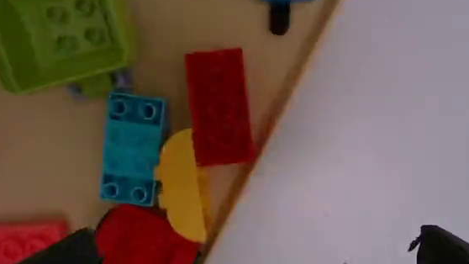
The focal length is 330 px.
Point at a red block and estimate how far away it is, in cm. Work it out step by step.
Position in the image: (220, 106)
Edges: (213, 52), (225, 164)
Span in the image = √((225 - 213)² + (164 - 52)²) = 113 px
Physical span ≈ 6.4 cm
Distance = focal length × physical span / span in the image = 330 × 6.4 / 113 = 18.7 cm
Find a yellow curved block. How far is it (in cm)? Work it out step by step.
Position in the image: (183, 186)
Edges: (177, 132), (183, 237)
Span in the image = √((183 - 177)² + (237 - 132)²) = 105 px
Physical span ≈ 6.0 cm
Distance = focal length × physical span / span in the image = 330 × 6.0 / 105 = 18.9 cm
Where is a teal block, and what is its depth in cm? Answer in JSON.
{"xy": [133, 148], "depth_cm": 18.8}
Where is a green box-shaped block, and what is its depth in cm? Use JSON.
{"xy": [53, 22], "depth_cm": 17.4}
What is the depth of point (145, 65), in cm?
20.2
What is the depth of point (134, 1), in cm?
19.7
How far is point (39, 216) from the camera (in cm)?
21.1
